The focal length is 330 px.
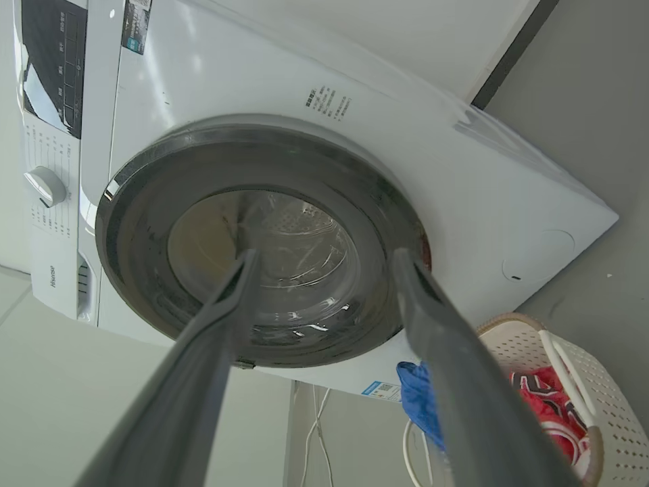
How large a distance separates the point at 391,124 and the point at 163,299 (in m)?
0.458

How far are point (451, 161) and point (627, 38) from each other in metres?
0.528

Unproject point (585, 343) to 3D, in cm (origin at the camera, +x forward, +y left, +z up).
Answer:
(51.3, -40.8, -15.6)

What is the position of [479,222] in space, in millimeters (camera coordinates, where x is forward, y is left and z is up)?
(491, -229, 31)

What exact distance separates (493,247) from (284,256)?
1.107 feet

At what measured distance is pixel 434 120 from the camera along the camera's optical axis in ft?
1.307

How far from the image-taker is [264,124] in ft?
1.189

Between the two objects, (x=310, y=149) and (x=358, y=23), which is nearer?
(x=310, y=149)

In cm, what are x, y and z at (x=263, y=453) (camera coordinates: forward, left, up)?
(128.2, 23.7, -81.1)

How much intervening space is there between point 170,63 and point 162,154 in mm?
100

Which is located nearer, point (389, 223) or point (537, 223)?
point (389, 223)

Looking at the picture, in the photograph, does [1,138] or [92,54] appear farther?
[1,138]

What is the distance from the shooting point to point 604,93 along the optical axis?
61.5 centimetres

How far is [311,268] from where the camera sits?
58.9 cm

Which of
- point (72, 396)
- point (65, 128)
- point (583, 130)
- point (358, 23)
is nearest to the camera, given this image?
point (65, 128)

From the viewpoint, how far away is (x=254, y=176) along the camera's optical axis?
403 mm

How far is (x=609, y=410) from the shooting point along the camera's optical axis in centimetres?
36.9

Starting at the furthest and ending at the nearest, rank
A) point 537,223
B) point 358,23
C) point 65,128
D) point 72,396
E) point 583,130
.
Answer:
point 72,396, point 358,23, point 583,130, point 537,223, point 65,128

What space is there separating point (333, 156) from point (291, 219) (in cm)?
17.7

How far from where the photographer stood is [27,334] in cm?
118.7

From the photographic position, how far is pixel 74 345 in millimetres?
1226

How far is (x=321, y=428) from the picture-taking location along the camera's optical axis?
1306 mm

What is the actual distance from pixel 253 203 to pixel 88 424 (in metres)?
1.113
